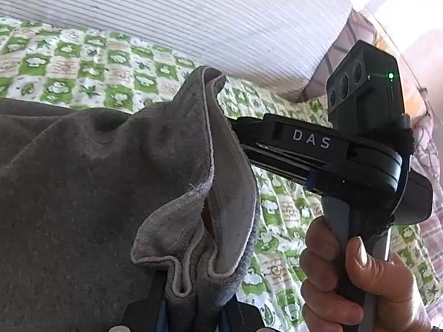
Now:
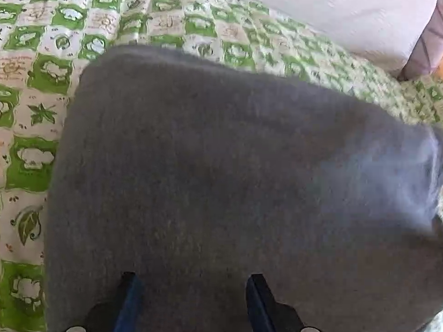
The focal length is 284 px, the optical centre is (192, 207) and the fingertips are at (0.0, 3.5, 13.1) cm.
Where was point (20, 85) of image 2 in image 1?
out of view
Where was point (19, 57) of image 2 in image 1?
out of view
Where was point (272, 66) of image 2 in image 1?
[90, 99]
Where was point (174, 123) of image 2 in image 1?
out of view
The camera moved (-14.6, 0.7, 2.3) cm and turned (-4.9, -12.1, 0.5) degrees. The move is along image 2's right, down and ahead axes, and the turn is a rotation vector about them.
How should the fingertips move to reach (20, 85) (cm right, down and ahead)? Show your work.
Same point in image 1: out of view, so can't triangulate
Depth ≈ 18.5 cm
Right of the camera ≈ -14.0 cm
Down from the camera ≈ -10.0 cm
Offset = (right, down, depth) - fingertips = (-14.0, -10.0, 18.5) - (0.0, 3.5, 13.1) = (-14.0, -13.5, 5.4) cm
Between the fingers? no
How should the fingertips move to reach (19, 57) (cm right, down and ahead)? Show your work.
Same point in image 1: out of view, so can't triangulate
Depth ≈ 19.2 cm
Right of the camera ≈ -15.4 cm
Down from the camera ≈ -13.4 cm
Offset = (right, down, depth) - fingertips = (-15.4, -13.4, 19.2) - (0.0, 3.5, 13.1) = (-15.4, -16.9, 6.1) cm
Between the fingers? no
